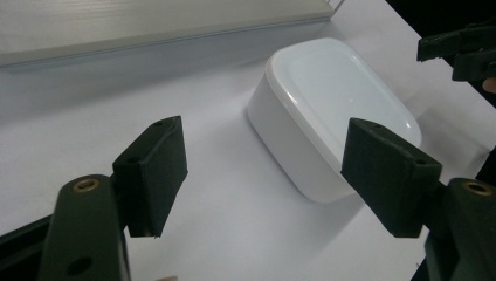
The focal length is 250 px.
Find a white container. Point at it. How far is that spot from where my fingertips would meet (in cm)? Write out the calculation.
Where the fingertips would meet: pixel (259, 129), depth ≈ 10.8 cm
White container: pixel (319, 89), depth ≈ 19.2 cm
Forward = object depth − fingertip depth = 19.2 − 10.8 = 8.4 cm
Right of the fingertips ≈ 5.0 cm
Down from the fingertips ≈ -3.4 cm
Total distance = √(forward² + right² + down²) = √(8.4² + 5.0² + (-3.4)²) = 10.3 cm
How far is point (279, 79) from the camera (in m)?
0.181
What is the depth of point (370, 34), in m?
0.422
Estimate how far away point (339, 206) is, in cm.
22.6
